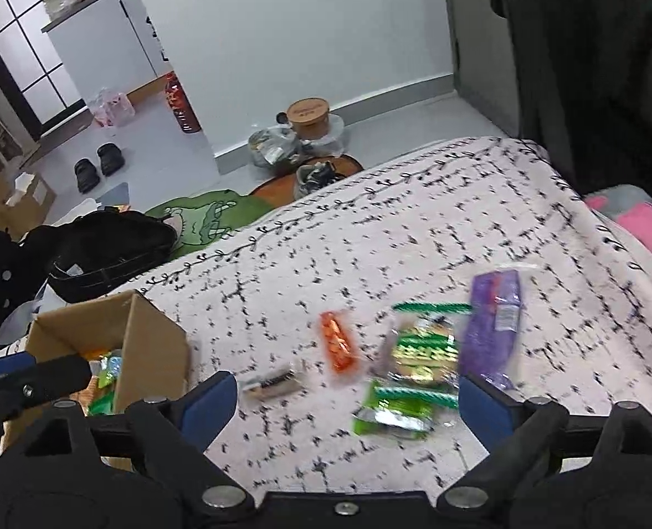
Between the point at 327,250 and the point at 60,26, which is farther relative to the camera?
the point at 60,26

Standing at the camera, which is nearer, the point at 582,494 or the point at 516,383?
the point at 582,494

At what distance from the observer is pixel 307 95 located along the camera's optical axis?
4.440 feet

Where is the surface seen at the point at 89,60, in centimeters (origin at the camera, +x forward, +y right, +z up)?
(196.3, -142.8, 122.7)

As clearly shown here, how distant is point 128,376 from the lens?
0.292 metres

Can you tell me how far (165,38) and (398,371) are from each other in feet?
4.144

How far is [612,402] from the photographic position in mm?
237

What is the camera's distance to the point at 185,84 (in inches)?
48.27

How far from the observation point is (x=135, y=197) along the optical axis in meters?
1.533

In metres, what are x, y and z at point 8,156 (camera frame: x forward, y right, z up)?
(2.362, -2.412, 0.830)

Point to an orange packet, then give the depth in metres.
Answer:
(339, 348), 0.331 metres

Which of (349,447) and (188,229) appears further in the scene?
(188,229)

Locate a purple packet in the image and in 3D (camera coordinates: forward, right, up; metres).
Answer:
[493,335], at (0.283, 0.122, -0.051)

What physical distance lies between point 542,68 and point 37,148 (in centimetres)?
330.8

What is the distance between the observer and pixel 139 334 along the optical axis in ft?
1.050

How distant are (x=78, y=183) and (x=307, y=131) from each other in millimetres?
1181

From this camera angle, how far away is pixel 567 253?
320 millimetres

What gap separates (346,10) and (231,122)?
1.792 ft

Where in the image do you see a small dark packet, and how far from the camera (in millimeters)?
(274, 383), 333 millimeters

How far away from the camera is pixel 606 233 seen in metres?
0.286
